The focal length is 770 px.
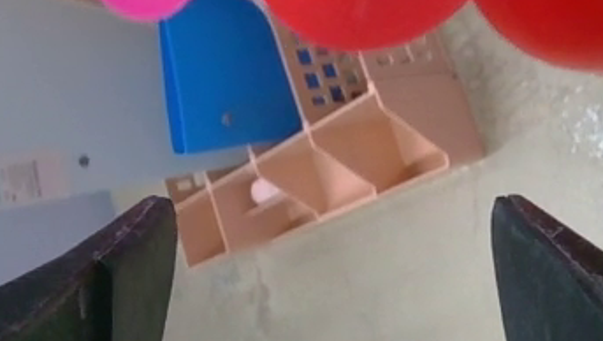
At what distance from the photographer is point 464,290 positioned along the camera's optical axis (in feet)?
1.962

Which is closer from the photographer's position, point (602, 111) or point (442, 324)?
point (602, 111)

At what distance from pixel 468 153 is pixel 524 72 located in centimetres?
7.1

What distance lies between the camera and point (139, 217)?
0.131 meters

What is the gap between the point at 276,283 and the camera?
79.9 cm

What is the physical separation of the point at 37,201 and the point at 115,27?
0.159 meters

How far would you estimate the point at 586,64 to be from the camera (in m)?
0.229

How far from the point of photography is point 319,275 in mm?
742

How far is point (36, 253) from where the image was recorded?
103.5cm

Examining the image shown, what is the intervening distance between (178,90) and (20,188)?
0.154 metres

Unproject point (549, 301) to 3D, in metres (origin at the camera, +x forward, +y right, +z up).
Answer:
(0.105, 0.035, -0.018)

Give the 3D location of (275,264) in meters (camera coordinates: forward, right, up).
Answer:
(0.798, -0.026, -0.096)

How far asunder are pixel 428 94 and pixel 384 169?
88 mm

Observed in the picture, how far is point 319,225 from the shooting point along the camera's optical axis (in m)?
0.668

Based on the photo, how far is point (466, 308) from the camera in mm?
601

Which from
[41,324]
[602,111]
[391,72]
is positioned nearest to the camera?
[41,324]

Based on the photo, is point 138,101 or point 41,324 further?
point 138,101

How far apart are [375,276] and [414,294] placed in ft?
0.152

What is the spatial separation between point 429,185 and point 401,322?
0.426 ft

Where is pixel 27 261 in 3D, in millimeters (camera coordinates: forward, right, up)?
(1027, -359, -117)

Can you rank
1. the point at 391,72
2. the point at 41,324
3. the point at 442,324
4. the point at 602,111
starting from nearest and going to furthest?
1. the point at 41,324
2. the point at 602,111
3. the point at 391,72
4. the point at 442,324

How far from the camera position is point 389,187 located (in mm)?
609

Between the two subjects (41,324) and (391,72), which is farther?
(391,72)
